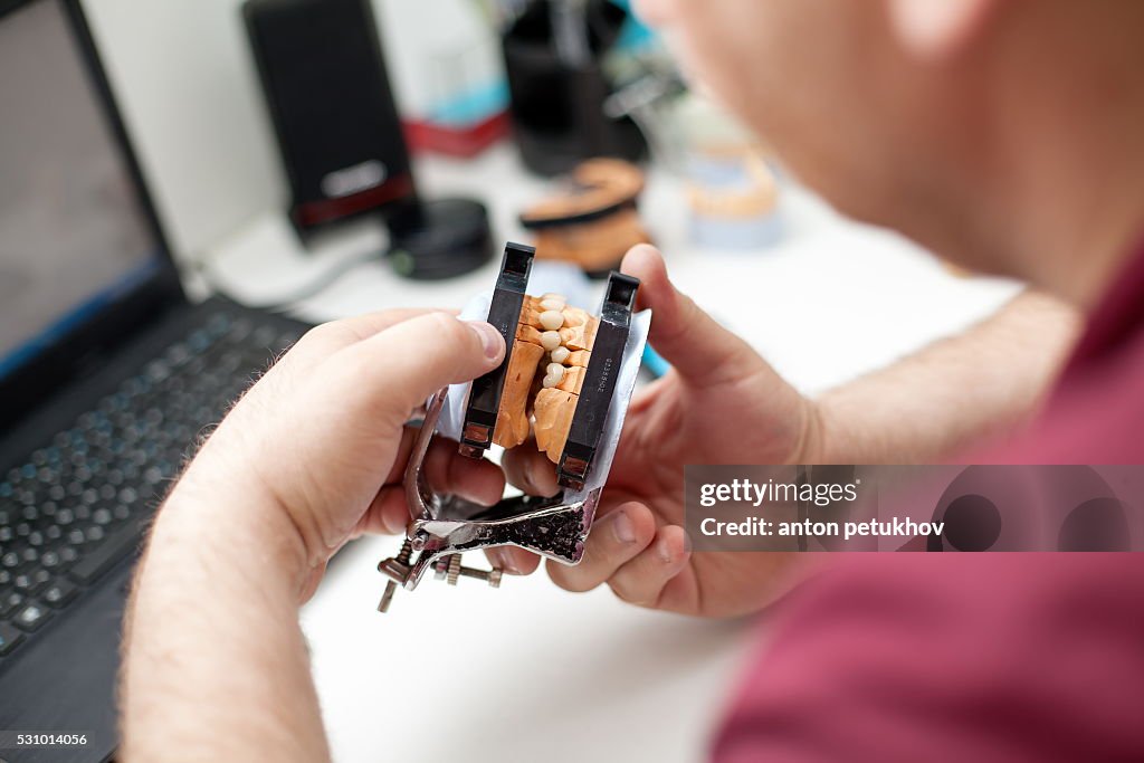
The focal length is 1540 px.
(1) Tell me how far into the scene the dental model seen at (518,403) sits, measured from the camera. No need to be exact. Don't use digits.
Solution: fifty-one centimetres
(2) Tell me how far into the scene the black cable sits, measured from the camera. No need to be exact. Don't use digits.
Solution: seventy-seven centimetres
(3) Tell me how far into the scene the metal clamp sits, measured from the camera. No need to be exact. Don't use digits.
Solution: fifty-one centimetres
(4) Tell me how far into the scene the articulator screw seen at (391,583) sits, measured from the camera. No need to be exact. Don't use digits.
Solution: fifty-two centimetres
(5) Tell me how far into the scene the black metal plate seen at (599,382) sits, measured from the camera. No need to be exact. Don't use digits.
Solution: forty-nine centimetres
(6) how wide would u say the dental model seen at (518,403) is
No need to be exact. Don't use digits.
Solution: six centimetres
